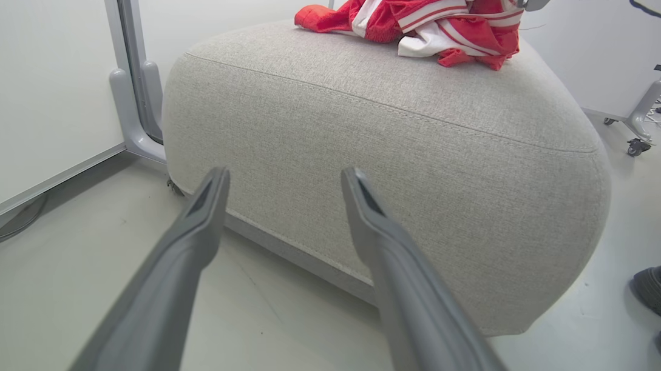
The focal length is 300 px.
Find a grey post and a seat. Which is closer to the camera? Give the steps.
Grey post: pixel (132, 67), depth ≈ 65.9 cm
Seat: pixel (393, 145), depth ≈ 29.1 cm
Comparison: 29.1 < 65.9
Closer: seat
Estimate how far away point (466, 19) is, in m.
0.33
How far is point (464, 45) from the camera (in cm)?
33.6
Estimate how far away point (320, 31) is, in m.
0.43
